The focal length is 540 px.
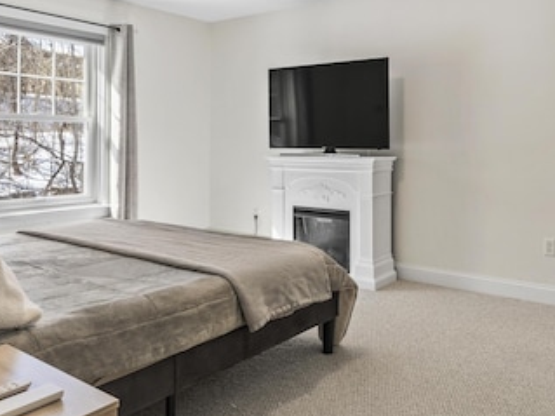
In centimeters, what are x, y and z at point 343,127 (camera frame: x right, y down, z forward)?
(55, -66, 439)

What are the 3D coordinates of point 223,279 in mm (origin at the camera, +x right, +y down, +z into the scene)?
(-216, 297, 2455)

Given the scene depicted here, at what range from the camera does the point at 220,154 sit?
5819mm

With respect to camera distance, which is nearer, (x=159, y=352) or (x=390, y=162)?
(x=159, y=352)

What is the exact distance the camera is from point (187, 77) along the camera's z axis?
18.3 feet

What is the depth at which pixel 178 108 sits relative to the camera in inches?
218

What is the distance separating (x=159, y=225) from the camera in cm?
382

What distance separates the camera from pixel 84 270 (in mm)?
2681

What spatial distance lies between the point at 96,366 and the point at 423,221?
2.92m

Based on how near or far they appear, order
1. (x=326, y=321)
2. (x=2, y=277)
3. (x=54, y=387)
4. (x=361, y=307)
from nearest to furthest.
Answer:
(x=54, y=387)
(x=2, y=277)
(x=326, y=321)
(x=361, y=307)

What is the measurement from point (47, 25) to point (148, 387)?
11.4 ft

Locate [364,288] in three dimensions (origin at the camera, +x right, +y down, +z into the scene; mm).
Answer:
(693, 613, 4259)

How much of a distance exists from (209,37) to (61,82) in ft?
5.16

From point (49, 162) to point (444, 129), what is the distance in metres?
3.28

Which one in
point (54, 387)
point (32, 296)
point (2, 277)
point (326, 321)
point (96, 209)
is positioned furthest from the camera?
point (96, 209)

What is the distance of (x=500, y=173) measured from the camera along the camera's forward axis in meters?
3.79

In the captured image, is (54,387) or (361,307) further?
(361,307)

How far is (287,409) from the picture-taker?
246 cm

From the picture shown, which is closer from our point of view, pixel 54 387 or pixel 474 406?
pixel 54 387

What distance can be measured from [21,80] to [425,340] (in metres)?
3.69

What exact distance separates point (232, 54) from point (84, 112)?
4.94 feet

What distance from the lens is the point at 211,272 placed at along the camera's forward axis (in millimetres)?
2503

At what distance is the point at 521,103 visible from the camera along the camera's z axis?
11.9 feet
